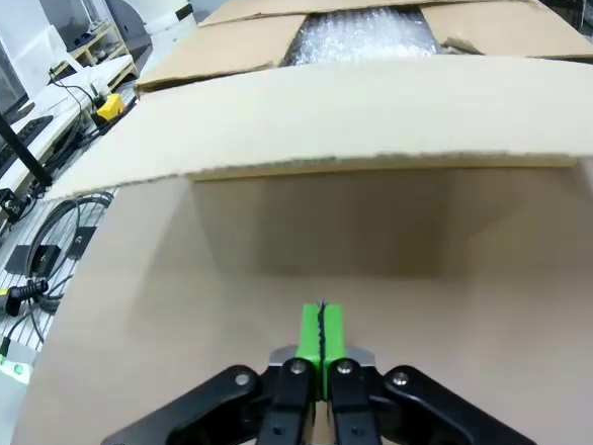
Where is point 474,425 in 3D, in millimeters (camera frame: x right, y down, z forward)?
(46, 53, 76)

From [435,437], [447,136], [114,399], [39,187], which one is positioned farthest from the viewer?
[39,187]

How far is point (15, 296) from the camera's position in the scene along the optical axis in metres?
0.446

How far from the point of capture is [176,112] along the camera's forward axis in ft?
0.649

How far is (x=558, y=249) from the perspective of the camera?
0.654ft

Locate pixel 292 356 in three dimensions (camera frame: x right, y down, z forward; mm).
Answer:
(-1, 44, 114)

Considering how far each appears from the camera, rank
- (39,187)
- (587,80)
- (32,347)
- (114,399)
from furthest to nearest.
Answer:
(39,187) → (32,347) → (114,399) → (587,80)

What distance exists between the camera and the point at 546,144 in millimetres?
102

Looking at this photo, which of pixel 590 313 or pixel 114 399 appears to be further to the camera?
pixel 114 399

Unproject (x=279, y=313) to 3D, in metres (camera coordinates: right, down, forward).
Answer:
(-0.011, 0.057, 0.222)

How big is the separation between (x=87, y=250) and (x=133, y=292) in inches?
3.55

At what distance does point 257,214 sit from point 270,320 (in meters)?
0.092

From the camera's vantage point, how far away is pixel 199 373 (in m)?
0.206

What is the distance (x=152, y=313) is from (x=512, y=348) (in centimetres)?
23.9

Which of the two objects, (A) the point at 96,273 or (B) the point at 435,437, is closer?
(B) the point at 435,437

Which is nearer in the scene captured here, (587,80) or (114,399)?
(587,80)

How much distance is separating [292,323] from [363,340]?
4.5 cm

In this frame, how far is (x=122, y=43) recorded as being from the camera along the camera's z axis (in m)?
2.847

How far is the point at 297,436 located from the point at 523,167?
0.270 meters

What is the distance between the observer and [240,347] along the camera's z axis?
21.2 centimetres

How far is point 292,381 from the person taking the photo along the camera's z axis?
0.322 feet

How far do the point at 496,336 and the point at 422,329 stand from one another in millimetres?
45

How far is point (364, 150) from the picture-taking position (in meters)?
0.120
